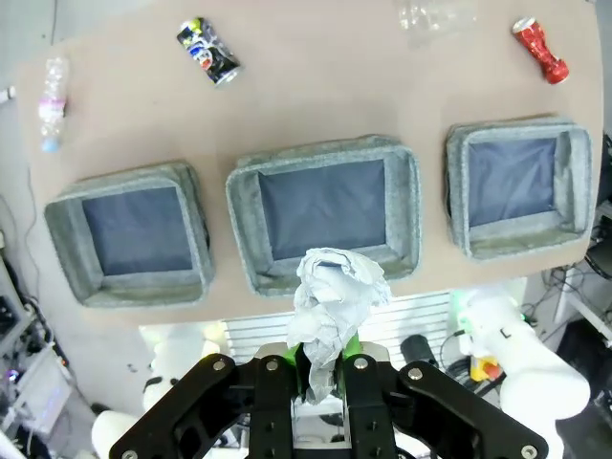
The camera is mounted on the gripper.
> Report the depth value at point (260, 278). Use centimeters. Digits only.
59.5
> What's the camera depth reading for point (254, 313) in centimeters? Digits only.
66.7
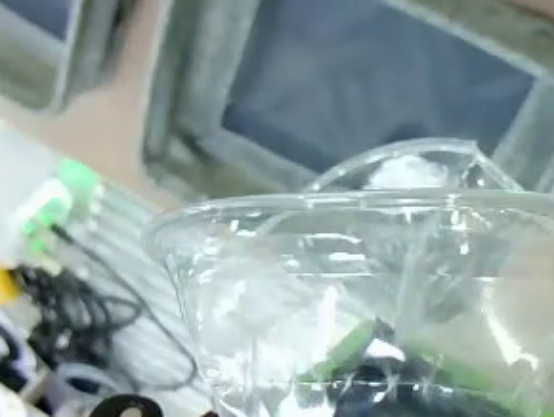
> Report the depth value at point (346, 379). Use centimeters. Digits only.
10.9
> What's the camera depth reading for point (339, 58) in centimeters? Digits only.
50.0
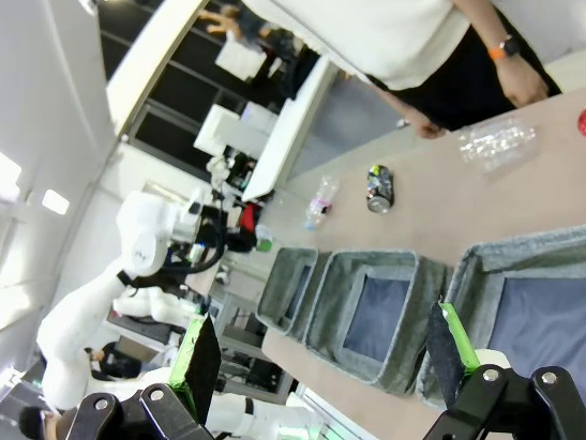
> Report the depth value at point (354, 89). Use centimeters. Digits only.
398.1
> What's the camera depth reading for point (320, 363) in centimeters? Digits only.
84.1
